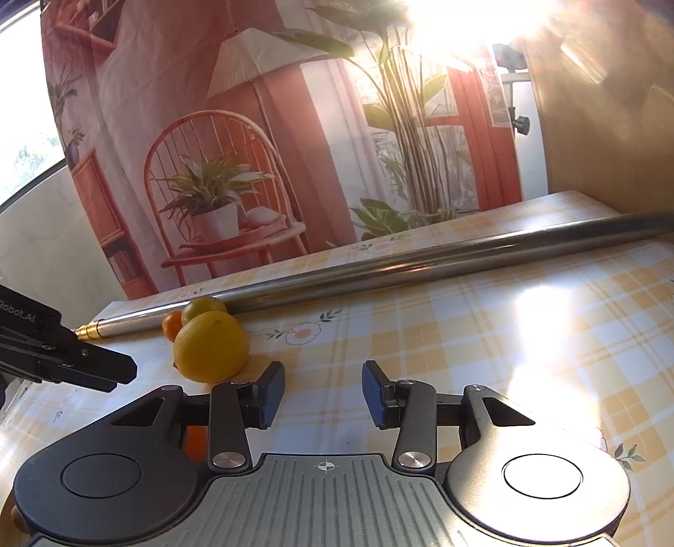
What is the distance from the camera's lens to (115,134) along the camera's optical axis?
0.661 metres

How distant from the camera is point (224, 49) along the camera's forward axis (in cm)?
50.9

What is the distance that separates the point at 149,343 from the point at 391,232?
0.531 meters

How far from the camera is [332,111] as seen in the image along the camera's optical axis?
56.3 centimetres

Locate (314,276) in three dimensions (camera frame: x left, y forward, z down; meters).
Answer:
(0.008, 0.292, -0.016)

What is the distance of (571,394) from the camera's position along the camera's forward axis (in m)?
0.122

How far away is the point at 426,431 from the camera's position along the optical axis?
0.223ft

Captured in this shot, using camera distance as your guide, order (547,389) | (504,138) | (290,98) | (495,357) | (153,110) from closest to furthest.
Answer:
(547,389)
(495,357)
(504,138)
(290,98)
(153,110)

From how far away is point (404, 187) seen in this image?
0.617 metres

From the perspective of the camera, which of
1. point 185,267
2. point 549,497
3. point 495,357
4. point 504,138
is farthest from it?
point 185,267

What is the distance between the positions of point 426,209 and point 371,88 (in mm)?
277

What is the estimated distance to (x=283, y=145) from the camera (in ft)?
2.048

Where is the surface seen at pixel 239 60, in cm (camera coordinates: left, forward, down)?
(17.8, 52.3, -50.3)

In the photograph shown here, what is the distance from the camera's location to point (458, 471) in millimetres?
51

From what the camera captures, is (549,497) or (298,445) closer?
(549,497)

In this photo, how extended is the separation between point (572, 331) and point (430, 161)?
509 millimetres

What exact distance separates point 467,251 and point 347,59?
1.632 feet

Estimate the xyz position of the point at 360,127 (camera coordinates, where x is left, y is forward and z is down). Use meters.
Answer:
(-0.076, 0.570, -0.336)

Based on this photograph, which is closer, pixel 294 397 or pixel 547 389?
pixel 547 389

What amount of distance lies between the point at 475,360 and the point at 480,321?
38 mm

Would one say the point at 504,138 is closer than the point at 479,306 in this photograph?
No

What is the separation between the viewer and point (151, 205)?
0.766 m

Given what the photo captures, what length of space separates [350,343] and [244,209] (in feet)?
1.927
